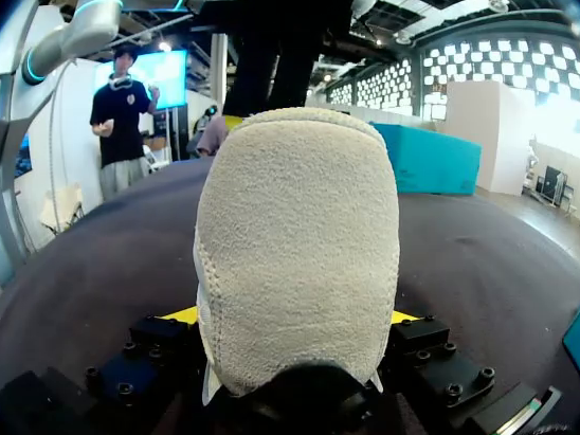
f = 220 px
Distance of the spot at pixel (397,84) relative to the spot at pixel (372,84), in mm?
1057 mm
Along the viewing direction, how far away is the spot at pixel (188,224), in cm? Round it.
28 cm
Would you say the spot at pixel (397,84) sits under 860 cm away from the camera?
yes
